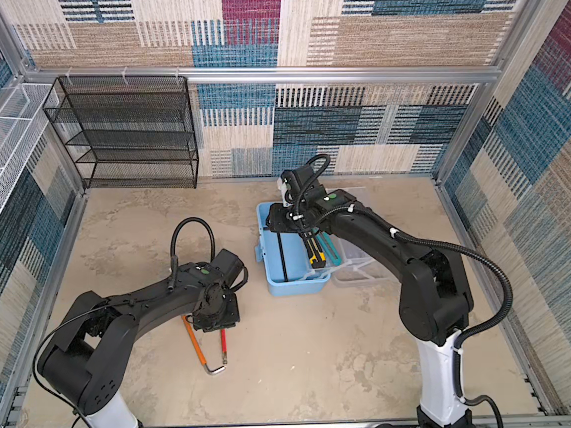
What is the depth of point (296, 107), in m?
1.078
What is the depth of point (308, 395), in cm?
81.9
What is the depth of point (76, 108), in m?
1.022
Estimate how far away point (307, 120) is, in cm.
111.7
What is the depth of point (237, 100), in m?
1.055
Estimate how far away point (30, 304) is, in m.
0.982
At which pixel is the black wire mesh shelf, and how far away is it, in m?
(115, 131), 1.125 m
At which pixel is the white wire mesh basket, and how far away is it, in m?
(22, 121), 0.899 m
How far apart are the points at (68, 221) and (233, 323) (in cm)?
69.0
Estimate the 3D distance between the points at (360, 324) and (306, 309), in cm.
13.4
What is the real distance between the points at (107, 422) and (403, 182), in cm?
109.0
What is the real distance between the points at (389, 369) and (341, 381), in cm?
11.4
